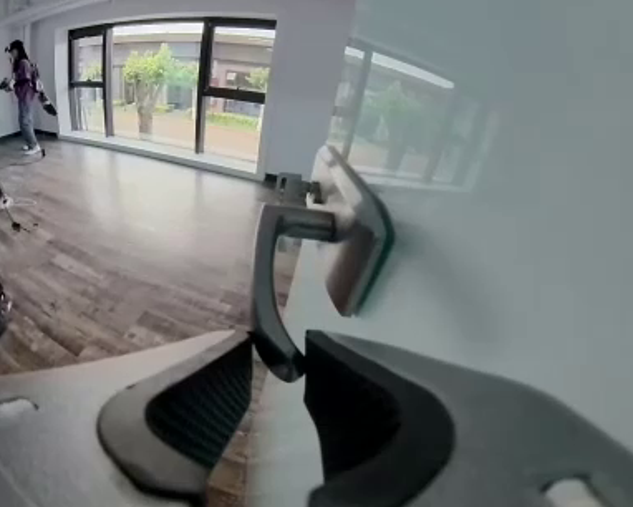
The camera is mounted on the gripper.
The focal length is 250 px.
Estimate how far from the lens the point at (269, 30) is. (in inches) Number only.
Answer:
75.0
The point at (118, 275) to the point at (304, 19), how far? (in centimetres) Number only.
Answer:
260.2
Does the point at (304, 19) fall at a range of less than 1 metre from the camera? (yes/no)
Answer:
No.
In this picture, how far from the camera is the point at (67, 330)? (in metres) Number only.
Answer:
0.862
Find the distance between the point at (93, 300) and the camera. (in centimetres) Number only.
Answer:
103.2
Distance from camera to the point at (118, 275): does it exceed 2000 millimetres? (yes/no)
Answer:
No.
